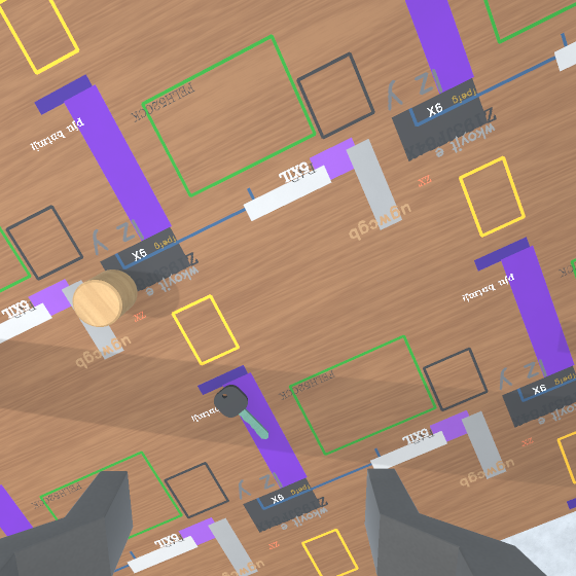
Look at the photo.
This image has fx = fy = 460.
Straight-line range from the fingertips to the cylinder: 8.5 in.
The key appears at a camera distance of 14.3 in.
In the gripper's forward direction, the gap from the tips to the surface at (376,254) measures 8.7 in.
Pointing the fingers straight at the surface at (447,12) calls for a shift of 4.7 in to the right and 7.5 in up.
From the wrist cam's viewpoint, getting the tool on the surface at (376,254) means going up.
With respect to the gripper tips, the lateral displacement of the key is 1.0 in to the left.
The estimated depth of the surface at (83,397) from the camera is 14.4 in.
